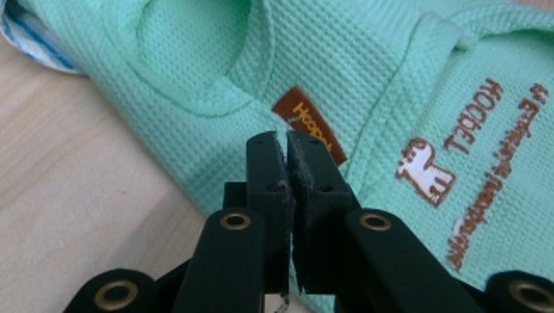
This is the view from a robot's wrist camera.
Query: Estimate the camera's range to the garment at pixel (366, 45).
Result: About 105 mm.
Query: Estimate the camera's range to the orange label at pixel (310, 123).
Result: About 112 mm.
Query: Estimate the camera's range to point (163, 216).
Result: About 120 mm.
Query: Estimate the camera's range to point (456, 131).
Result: About 132 mm.
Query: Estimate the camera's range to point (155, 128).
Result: About 105 mm.
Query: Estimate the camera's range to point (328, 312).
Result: About 108 mm.
